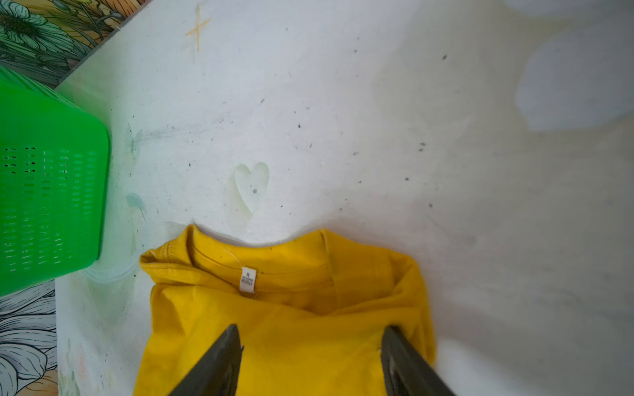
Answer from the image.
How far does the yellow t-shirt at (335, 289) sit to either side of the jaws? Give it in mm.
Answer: Right by 14 mm
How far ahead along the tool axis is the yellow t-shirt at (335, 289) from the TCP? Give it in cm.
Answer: 2.2 cm
